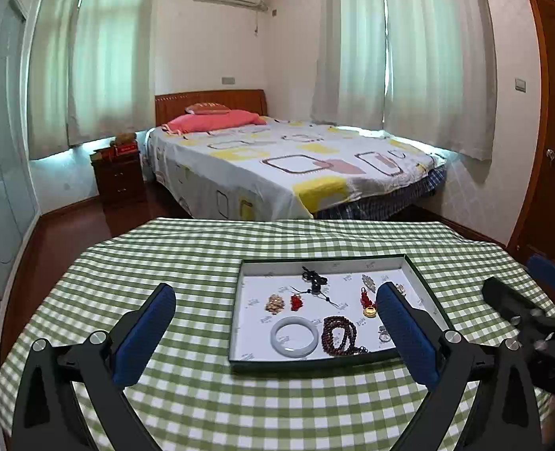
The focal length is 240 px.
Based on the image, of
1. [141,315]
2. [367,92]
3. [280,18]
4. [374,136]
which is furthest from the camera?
[280,18]

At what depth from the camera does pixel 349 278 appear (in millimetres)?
446

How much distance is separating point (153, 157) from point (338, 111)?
166.0cm

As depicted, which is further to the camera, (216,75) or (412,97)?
(216,75)

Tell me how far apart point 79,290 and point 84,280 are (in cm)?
3.4

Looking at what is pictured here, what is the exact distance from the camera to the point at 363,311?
367mm

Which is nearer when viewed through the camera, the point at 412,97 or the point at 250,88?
the point at 412,97

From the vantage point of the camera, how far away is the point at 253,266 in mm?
448

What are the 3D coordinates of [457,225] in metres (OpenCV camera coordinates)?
(1.370, 0.014, 1.495)

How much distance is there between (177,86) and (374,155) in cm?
213.1

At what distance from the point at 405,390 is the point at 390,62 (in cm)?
202.7

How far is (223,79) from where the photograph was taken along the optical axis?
2403 mm

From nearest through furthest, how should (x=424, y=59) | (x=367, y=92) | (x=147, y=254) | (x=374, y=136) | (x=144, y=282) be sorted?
(x=144, y=282) → (x=147, y=254) → (x=424, y=59) → (x=367, y=92) → (x=374, y=136)

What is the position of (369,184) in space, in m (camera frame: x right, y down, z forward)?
(0.350, -0.154, 0.876)

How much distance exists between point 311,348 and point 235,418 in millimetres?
144

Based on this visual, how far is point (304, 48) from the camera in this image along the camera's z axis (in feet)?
6.76

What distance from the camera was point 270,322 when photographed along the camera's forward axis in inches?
14.03

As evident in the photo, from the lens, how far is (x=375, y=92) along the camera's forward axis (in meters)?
1.62

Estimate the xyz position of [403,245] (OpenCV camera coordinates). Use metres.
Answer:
(0.301, 0.049, 0.529)

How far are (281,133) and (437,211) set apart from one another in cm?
134.4

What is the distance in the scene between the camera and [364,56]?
5.066 feet

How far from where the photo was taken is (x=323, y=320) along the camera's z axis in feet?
1.18

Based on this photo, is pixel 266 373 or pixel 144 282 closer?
pixel 266 373
